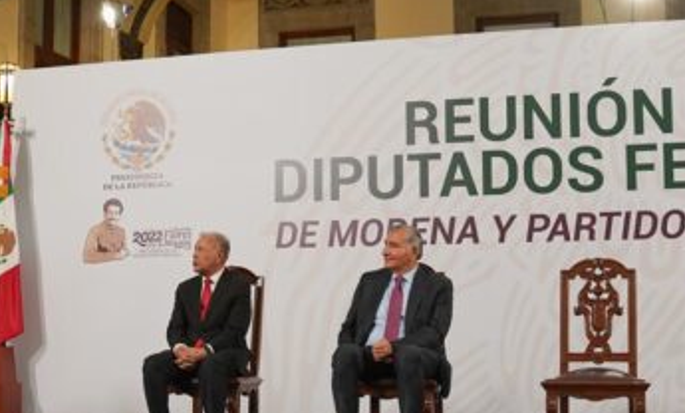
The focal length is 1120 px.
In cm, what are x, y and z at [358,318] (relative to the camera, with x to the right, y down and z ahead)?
(7, 47, 469)

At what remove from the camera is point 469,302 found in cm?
623

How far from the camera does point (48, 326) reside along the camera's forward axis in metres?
6.85

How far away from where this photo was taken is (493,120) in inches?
248

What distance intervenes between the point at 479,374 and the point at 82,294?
2.44 meters

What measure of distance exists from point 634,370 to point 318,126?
104 inches

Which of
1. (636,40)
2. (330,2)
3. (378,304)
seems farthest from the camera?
(330,2)

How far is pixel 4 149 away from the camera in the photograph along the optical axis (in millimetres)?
6847

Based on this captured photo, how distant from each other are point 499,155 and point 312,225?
3.73 ft

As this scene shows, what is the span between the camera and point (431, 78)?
6.42 m

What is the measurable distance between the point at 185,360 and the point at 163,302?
83.5 inches

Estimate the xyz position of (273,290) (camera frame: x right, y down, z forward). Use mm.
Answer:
(-400, 487, 6483)

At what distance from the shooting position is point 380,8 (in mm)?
12115

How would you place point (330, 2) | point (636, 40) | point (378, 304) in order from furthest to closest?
point (330, 2) > point (636, 40) > point (378, 304)

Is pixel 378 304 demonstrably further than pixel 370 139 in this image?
No

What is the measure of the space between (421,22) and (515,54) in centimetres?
578

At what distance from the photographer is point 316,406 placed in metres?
6.39

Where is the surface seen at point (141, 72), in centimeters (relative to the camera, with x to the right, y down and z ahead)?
(-122, -81, 683)

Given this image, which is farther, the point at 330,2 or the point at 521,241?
the point at 330,2

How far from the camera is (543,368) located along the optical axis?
6.11 m

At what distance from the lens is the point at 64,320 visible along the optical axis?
683 centimetres

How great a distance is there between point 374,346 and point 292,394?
2.09 m

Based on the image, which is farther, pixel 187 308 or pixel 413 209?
pixel 413 209
